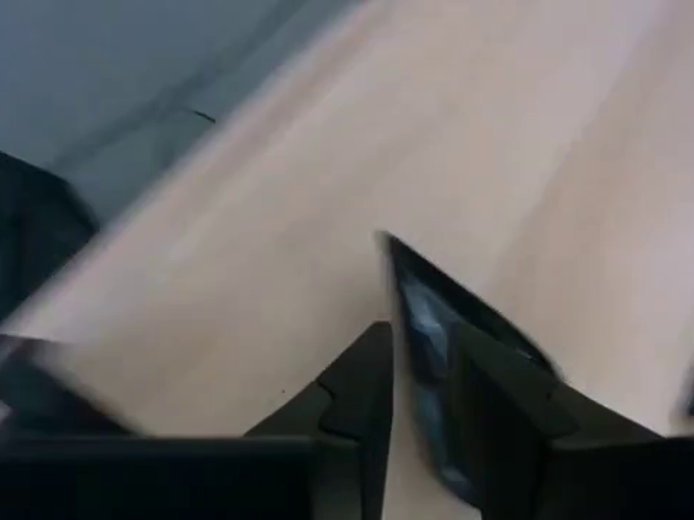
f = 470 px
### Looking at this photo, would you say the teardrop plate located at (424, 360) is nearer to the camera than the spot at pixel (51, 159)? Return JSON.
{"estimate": true}

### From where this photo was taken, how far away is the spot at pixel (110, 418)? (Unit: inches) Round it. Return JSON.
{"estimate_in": 5}

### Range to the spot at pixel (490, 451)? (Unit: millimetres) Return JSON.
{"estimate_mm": 76}

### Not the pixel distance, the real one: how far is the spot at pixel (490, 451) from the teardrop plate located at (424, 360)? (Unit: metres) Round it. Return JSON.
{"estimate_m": 0.05}

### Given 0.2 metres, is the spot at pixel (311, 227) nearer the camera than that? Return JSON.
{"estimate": true}

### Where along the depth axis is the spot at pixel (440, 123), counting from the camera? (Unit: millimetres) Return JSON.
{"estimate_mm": 168}

